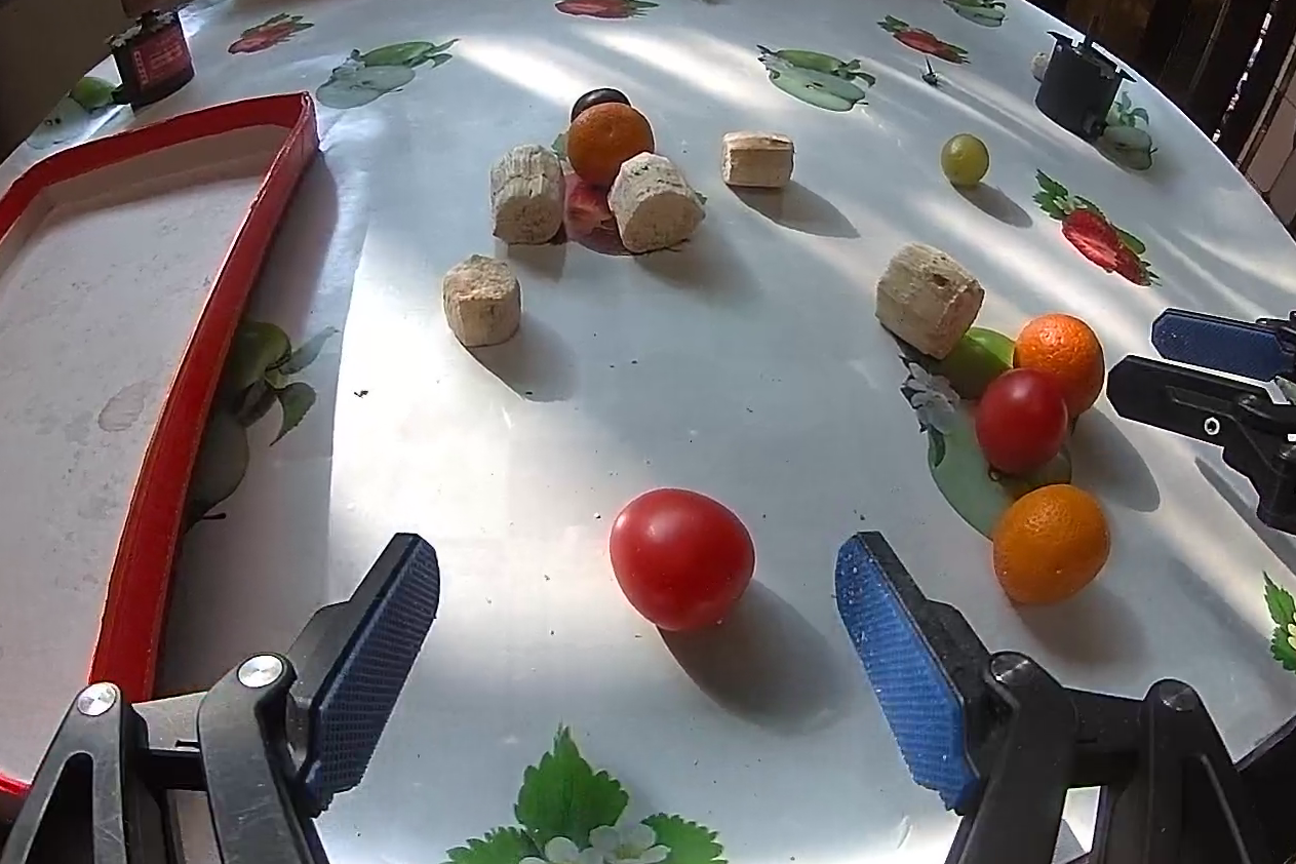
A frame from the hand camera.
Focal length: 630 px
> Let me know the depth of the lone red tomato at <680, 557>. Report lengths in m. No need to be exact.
Around 0.13 m
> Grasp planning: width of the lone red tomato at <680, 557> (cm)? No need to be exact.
Around 3 cm
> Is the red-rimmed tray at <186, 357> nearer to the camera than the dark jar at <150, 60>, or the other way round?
The red-rimmed tray
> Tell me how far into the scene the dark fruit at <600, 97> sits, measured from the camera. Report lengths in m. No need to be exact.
Around 0.26 m
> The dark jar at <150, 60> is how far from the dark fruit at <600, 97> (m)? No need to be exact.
Around 0.34 m
